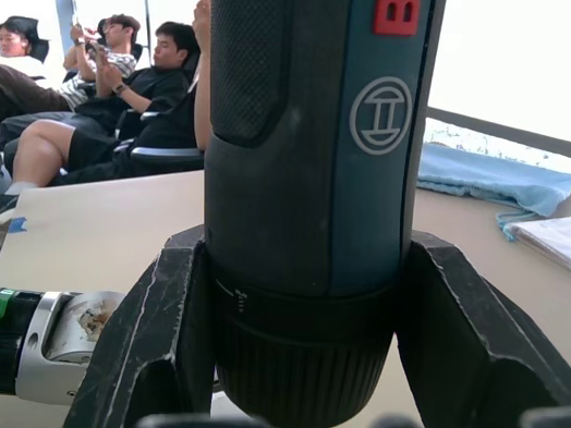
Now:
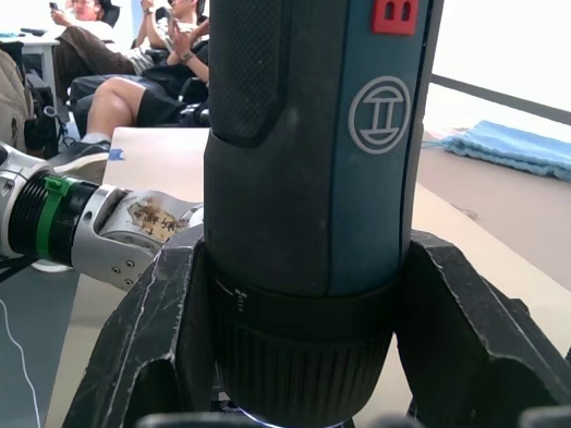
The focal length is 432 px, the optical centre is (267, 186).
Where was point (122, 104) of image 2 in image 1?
[50, 147]
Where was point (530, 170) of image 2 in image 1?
[448, 192]
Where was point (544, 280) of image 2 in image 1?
hidden
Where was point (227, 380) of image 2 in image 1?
on the gripper
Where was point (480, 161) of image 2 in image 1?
hidden
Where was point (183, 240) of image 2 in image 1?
on the gripper
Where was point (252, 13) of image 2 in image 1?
on the gripper
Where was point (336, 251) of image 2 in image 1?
on the gripper
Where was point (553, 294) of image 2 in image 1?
hidden
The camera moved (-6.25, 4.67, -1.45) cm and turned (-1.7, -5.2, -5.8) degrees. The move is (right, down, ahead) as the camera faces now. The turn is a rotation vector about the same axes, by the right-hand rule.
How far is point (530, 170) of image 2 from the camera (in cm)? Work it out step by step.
Match in image 1: (448, 192)
Lens distortion: small
Corrected for the turn = (448, 192) rotated by (1.7, 5.2, 5.8) degrees = (495, 200)
Parallax in x = 495 - 530 = -35 px
Pixels from centre = 495 - 267 = 228 px
Depth = (focal length · move right - pixels from centre · move ahead) / parallax = (432 · (-6.25) - 228 · (-1.45)) / (-35) = (-2700 - (-330.6)) / (-35) = -2369.4 / (-35) = 67.7 cm
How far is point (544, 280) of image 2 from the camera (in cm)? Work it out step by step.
Match in image 1: hidden, so can't triangulate
Depth ≈ 38.8 cm
